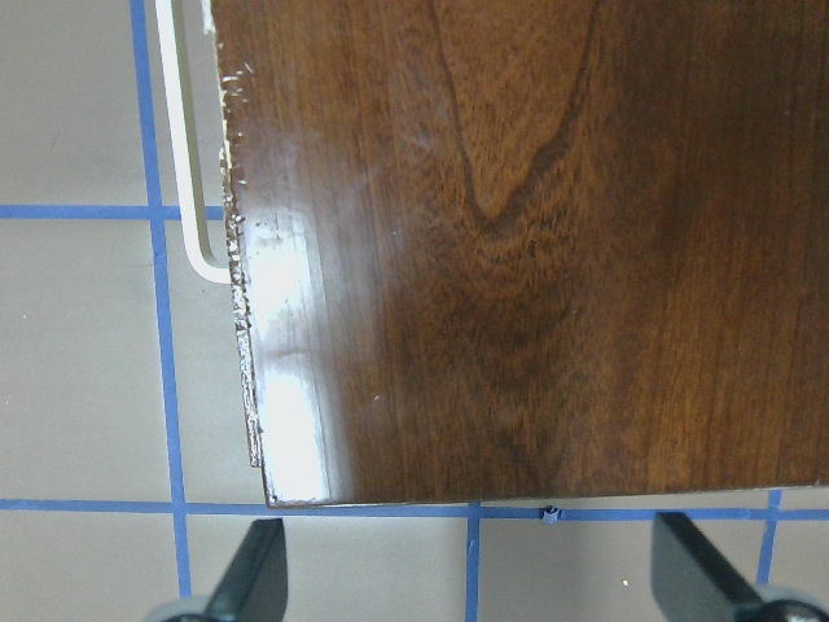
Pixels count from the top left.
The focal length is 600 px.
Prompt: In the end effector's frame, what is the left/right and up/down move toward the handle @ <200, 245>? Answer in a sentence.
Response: In the gripper's frame, pointing the fingers straight at the handle @ <200, 245> calls for a shift of 11.9 cm to the left and 7.5 cm up.

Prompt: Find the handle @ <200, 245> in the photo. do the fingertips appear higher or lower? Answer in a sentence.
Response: The fingertips are lower in the photo.

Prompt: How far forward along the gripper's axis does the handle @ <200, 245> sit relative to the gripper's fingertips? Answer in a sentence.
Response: Along where the gripper points, the separation between its tips and the handle @ <200, 245> is 13.9 cm.

